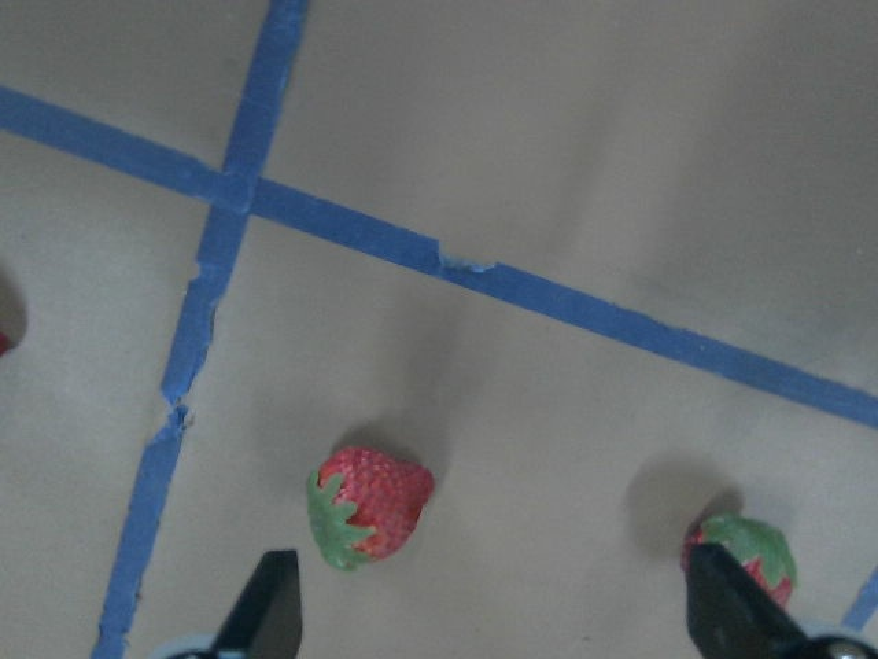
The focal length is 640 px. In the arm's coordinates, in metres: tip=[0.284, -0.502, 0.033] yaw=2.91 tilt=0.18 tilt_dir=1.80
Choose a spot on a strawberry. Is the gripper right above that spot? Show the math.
Strawberry: pixel (366, 494)
Spot straight below the gripper: (471, 486)
Offset right in the picture ≈ -0.030 m
Offset up in the picture ≈ 0.014 m
Picture right, in the arm's axes = (cos(yaw), sin(yaw)) = (cos(2.91), sin(2.91)) = (-0.973, 0.230)
Picture up, in the arm's axes = (-sin(yaw), cos(yaw)) = (-0.230, -0.973)
Move = offset right * picture right + offset up * picture up = -0.030 * (-0.973, 0.230) + 0.014 * (-0.230, -0.973) = (0.026, -0.021) m
Goal = tip + move = (0.284, -0.502) + (0.026, -0.021) = (0.310, -0.523) m
Length of the move = sqrt(0.026^2 + (-0.021)^2) = 0.033 m
Lined up (within 0.02 m)? 0.033 >= 0.02, so no
